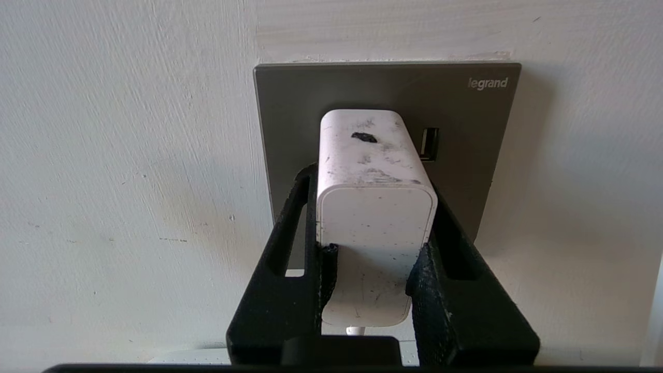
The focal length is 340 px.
Q: Estimate depth: the dark grey wall socket near column 386, row 88.
A: ~12.4 centimetres
Q: Is the white adapter near column 370, row 171 nearer the camera than pixel column 508, row 339, or is it the reverse?
A: pixel column 508, row 339
Q: Which has the larger distance to the camera, pixel column 149, row 250 or pixel column 190, row 96?
A: pixel column 149, row 250
Q: Quick one: depth of pixel column 158, row 114?
A: ~13.5 centimetres
Q: What's the camera's distance to pixel column 584, row 39?
A: ~12.2 centimetres
Q: So how far away from us is pixel column 185, row 166 in this picture?
A: ~14.6 centimetres
Q: Report the depth value at pixel column 370, row 249.
A: ~9.8 centimetres
